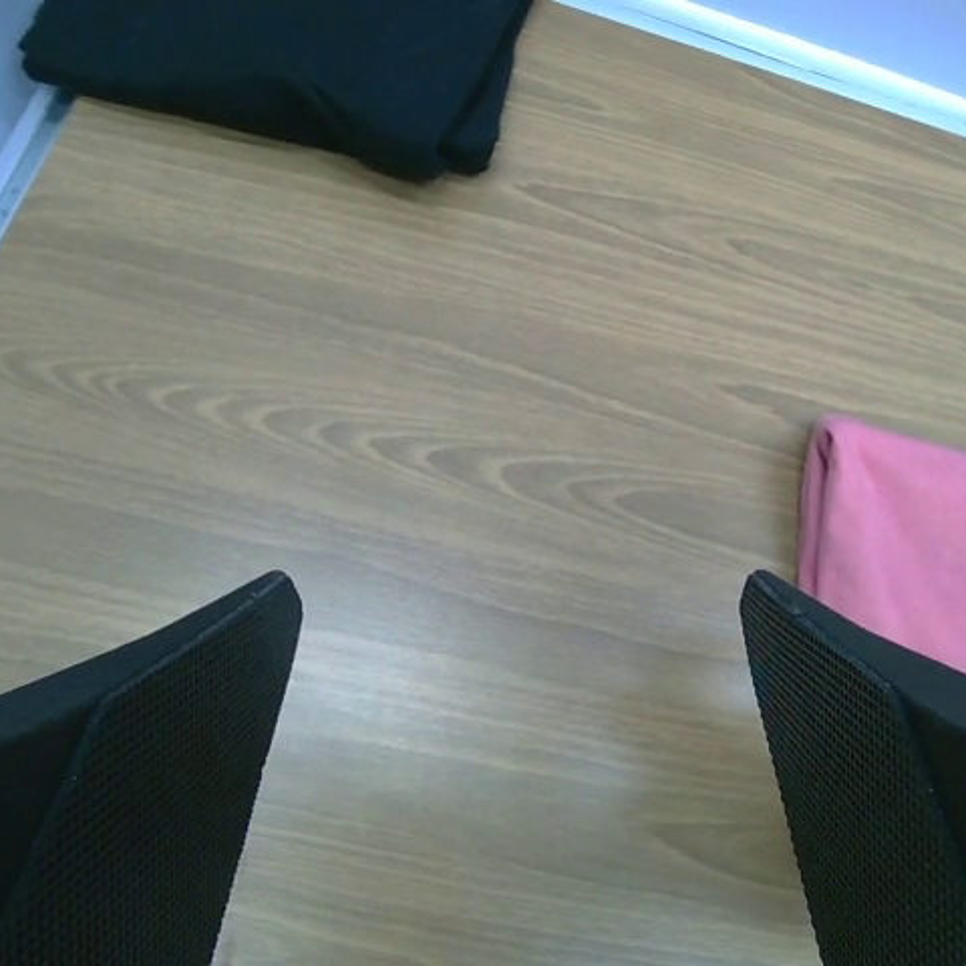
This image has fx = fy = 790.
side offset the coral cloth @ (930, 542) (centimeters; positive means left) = -19.3
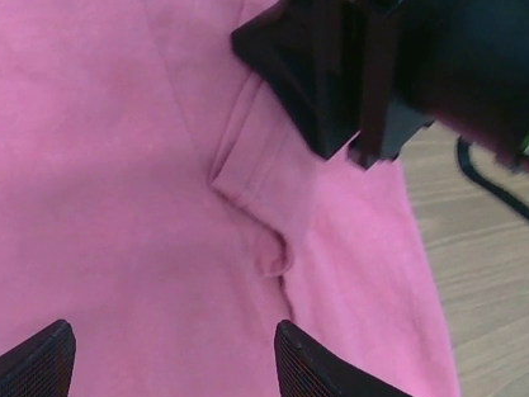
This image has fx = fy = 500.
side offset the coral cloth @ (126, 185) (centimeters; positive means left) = 2.5
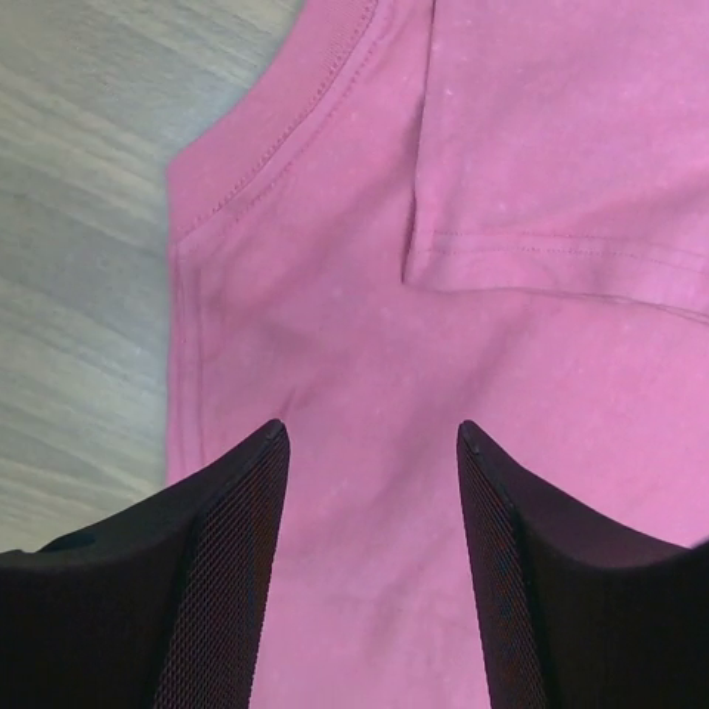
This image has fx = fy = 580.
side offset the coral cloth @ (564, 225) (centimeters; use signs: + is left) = -7.3
